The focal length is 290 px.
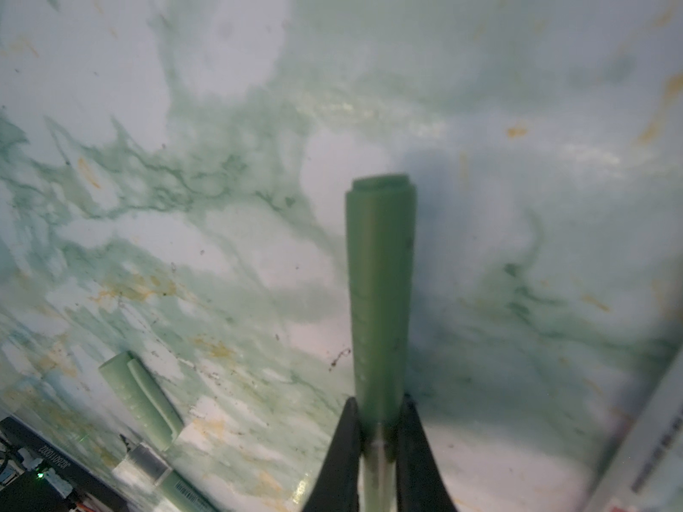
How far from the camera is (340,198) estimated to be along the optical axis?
76 millimetres

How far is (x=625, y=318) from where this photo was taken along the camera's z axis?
5.6 centimetres

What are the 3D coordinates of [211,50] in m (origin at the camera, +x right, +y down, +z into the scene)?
(-0.033, -0.049, 0.076)

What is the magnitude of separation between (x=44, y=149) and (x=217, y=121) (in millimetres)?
94

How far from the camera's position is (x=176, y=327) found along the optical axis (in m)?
0.140

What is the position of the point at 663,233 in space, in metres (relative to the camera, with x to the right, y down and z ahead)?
(0.061, -0.004, 0.047)

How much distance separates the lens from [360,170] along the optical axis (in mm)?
70

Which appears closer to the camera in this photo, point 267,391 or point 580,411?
point 580,411

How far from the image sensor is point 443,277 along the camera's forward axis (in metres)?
0.071

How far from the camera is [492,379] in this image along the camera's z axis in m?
0.076

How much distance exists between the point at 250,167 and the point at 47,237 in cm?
13.9

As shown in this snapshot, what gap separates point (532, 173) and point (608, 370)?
0.160ft

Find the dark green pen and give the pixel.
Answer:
(379, 289)

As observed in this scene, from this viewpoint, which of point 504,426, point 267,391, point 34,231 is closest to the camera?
point 504,426

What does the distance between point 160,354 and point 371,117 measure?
0.512 ft

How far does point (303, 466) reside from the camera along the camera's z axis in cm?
14.1

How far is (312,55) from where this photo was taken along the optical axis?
0.212 ft

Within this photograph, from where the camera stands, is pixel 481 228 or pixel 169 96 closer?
pixel 481 228
